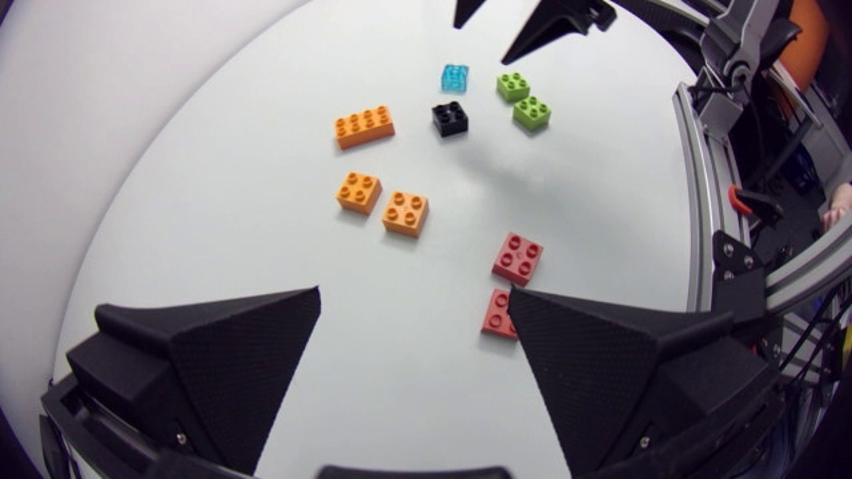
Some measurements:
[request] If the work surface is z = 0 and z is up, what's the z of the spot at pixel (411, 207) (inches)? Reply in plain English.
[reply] Measured up from the work surface, the spot at pixel (411, 207) is at 0.7 inches.
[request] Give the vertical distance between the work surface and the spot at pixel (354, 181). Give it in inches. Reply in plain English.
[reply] Measured up from the work surface, the spot at pixel (354, 181) is at 0.8 inches.
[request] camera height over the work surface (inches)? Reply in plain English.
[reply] The lens's height over the work surface is 9.4 inches.
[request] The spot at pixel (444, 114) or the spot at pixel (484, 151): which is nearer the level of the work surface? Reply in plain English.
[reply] The one that's lower is the spot at pixel (484, 151).
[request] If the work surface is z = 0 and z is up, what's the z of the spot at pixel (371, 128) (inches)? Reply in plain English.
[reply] The spot at pixel (371, 128) is 0.7 inches above the work surface.
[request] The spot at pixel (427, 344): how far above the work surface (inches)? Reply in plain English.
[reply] The spot at pixel (427, 344) is 0.0 inches above the work surface.
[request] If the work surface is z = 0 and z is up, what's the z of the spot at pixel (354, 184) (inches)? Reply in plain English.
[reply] Measured up from the work surface, the spot at pixel (354, 184) is at 0.7 inches.
